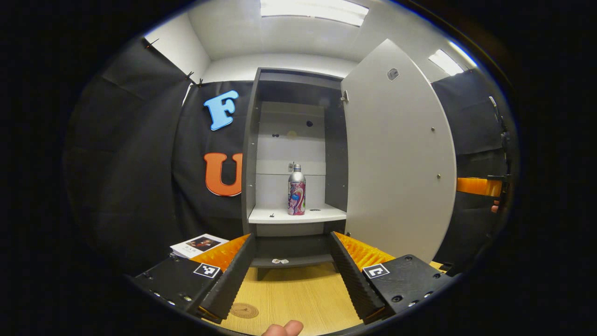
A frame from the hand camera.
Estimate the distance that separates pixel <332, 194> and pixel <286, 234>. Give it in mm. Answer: Pixel <332, 194> and pixel <286, 234> are 308 mm apart.
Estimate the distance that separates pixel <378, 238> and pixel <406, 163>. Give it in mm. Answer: Pixel <378, 238> and pixel <406, 163> are 221 mm apart.
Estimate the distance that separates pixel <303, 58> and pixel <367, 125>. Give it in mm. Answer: Pixel <303, 58> and pixel <367, 125> are 1633 mm apart.
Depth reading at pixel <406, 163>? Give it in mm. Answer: The camera is separated from pixel <406, 163> by 245 mm.
